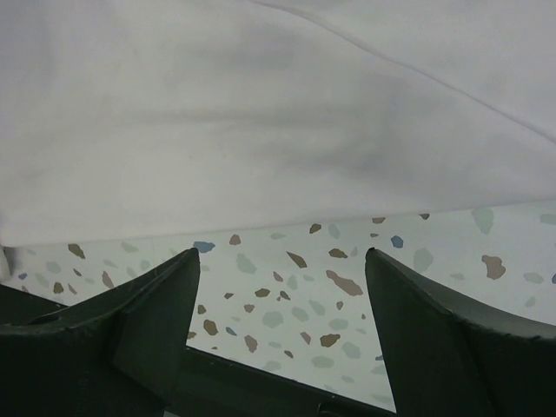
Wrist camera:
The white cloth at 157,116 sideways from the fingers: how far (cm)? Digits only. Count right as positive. -8.7
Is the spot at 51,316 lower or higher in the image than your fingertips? lower
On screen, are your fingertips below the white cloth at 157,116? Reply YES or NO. YES
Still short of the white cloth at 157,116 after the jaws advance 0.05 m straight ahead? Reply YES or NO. YES
